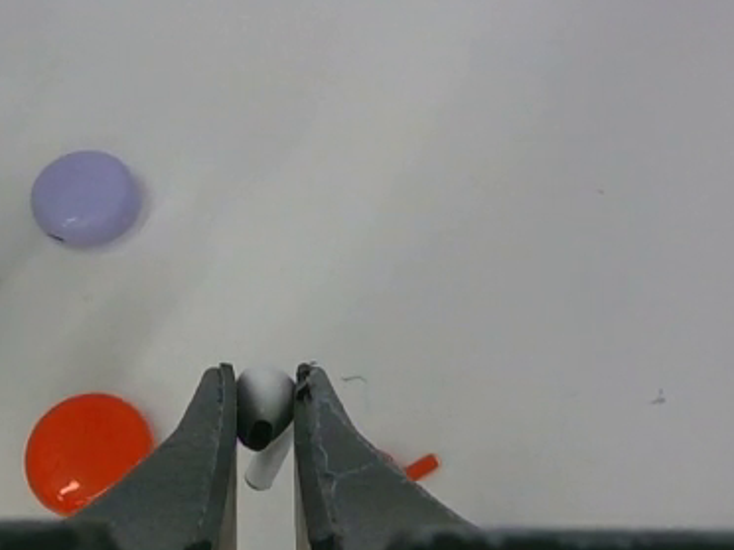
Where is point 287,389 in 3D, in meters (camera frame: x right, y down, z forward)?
(-0.015, 0.021, 0.142)

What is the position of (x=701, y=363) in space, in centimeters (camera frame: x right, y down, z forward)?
(13.9, 3.8, 33.9)

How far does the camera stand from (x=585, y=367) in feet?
1.094

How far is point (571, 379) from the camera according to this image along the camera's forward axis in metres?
0.330

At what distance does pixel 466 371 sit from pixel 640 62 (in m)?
0.215

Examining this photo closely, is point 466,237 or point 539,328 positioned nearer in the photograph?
point 539,328

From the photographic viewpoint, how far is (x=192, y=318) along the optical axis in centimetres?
33.1

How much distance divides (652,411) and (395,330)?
108 millimetres

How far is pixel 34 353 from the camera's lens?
12.43 inches

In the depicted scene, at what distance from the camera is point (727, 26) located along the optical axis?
0.454 m

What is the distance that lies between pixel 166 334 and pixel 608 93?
0.858 ft

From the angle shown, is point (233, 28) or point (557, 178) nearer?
point (557, 178)

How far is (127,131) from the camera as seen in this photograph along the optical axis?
38.5cm

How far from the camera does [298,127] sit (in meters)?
0.395

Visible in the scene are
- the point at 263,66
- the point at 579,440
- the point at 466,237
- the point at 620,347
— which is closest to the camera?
the point at 579,440

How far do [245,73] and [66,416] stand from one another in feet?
0.701

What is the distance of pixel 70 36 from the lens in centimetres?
42.0

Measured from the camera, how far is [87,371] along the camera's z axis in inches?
12.35

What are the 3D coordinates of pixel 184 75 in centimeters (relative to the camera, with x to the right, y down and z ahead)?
(-9.9, -10.7, 40.9)

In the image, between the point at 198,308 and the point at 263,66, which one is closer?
the point at 198,308

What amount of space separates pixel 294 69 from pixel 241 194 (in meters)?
0.088

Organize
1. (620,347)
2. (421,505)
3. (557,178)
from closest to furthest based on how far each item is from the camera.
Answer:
1. (421,505)
2. (620,347)
3. (557,178)

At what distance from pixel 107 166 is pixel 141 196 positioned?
0.023 metres
